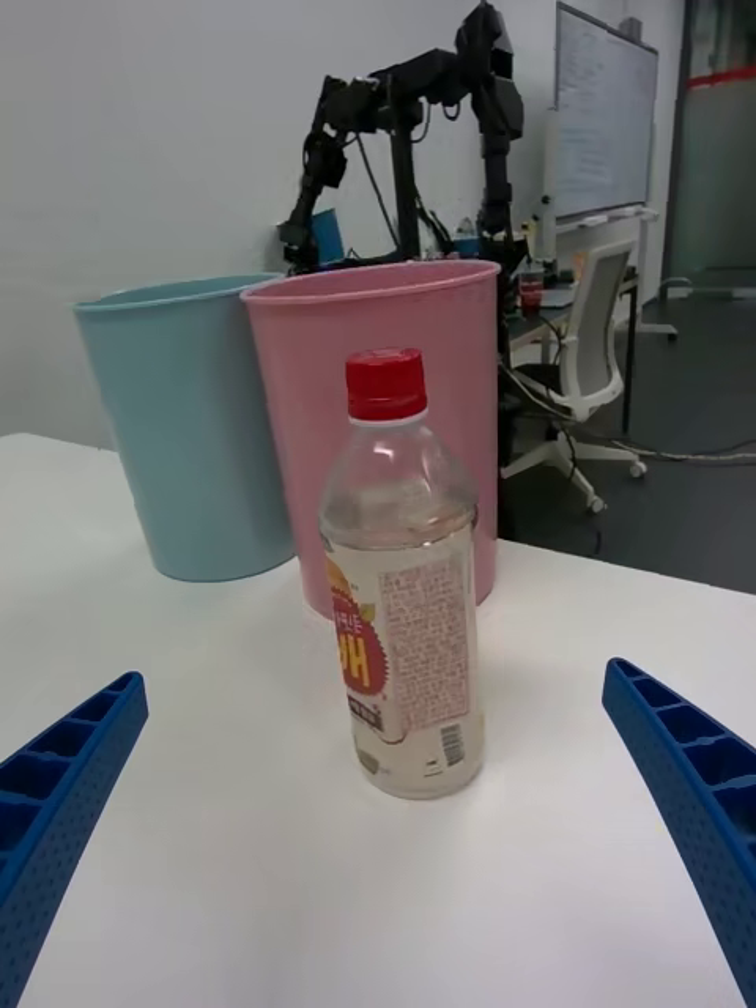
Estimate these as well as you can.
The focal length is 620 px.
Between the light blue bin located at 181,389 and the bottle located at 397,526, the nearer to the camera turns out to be the bottle.
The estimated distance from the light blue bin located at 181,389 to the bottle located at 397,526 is 25.5 centimeters.
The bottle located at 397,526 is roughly 6.2 centimeters across.
